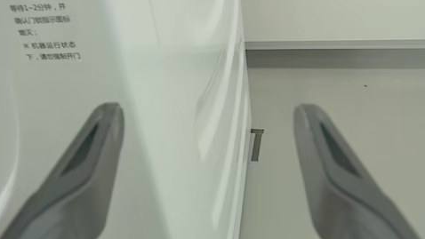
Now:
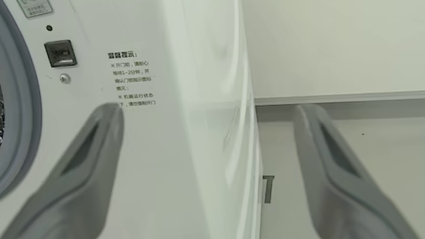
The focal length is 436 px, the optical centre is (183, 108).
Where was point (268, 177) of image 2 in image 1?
[256, 131]
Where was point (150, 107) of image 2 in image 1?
[72, 63]
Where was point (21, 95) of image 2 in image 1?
out of view
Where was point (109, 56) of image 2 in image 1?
out of view
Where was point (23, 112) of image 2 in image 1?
out of view
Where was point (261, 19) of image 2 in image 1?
out of view
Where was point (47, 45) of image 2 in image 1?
out of view
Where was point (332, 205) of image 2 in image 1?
on the gripper
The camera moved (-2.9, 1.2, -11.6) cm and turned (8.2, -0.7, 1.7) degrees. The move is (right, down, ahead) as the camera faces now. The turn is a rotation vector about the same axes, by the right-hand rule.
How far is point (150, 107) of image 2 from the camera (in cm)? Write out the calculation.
In image 1: (72, 63)
Lens distortion: small
Without the rotation = (72, 63) rotated by (-8.2, 0.7, -1.7) degrees = (78, 129)
Shift in x = 78 - 150 = -72 px
Pixels from centre = 78 - 183 = -105 px
Depth = (focal length * move right - pixels from centre * move ahead) / shift = (436 * (-2.9) - (-105) * (-11.6)) / (-72) = (-1264.4 - 1218) / (-72) = -2482.4 / (-72) = 34.5 cm
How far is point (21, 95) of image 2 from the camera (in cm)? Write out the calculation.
In image 1: out of view, so can't triangulate
Estimated depth ~ 38.2 cm
